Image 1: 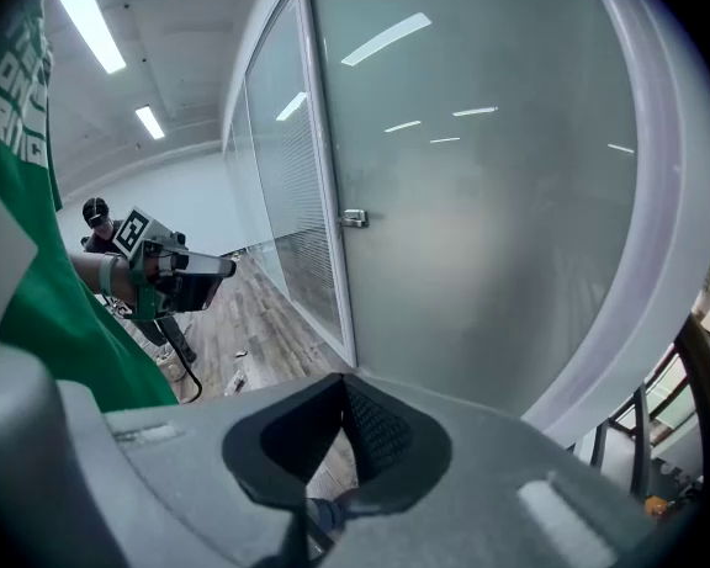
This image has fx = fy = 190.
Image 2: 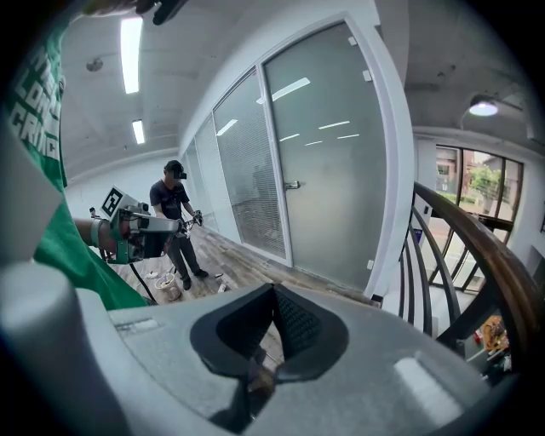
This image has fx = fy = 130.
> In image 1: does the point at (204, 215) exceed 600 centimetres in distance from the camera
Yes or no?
No.
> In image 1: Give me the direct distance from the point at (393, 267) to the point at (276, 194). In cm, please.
109.9
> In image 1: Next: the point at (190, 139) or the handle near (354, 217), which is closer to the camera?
handle near (354, 217)
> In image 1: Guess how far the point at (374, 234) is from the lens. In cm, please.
68.1
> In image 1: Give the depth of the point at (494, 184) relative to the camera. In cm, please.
31.9
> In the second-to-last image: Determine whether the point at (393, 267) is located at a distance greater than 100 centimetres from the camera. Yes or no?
No.
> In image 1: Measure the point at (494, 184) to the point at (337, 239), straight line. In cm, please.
64.4
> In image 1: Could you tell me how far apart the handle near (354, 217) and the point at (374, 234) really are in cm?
11.6
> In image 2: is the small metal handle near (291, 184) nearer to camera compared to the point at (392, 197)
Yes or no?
No.
